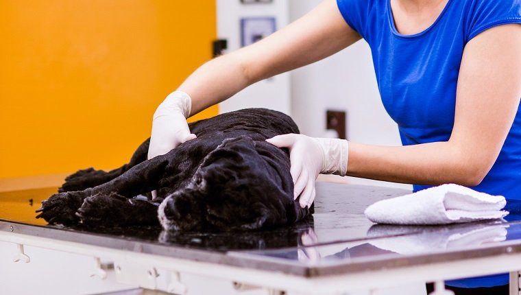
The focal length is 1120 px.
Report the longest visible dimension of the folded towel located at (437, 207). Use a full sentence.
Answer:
The length of the folded towel located at (437, 207) is about 0.22 meters.
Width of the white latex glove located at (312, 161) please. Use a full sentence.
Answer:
A gripper closing on the white latex glove located at (312, 161) needs an opening of about 0.11 meters.
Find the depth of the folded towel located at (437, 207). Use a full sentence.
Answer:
The depth at the folded towel located at (437, 207) is 1.72 meters.
